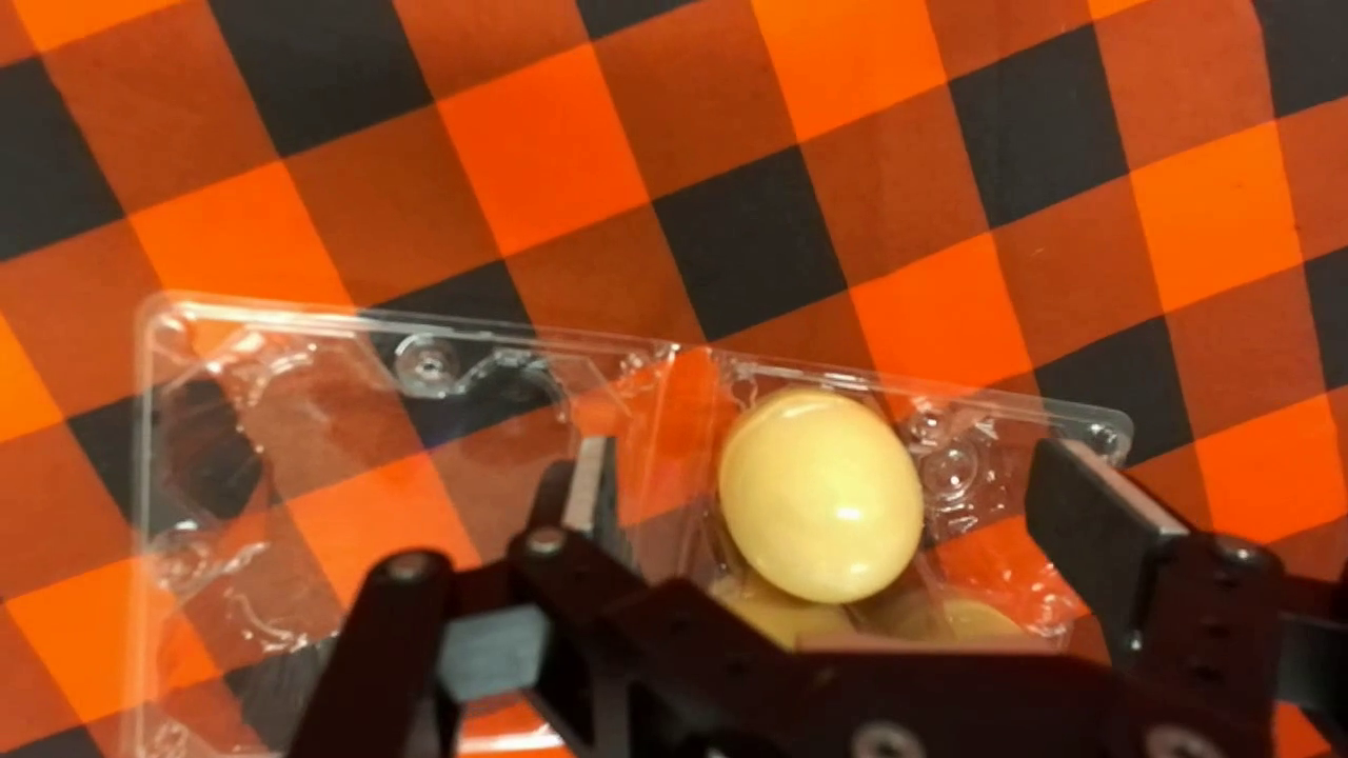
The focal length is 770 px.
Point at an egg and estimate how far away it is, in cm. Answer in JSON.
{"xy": [816, 475], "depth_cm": 16.1}
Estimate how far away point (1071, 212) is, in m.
0.207
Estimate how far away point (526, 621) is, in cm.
11.1
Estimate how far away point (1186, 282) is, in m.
0.213
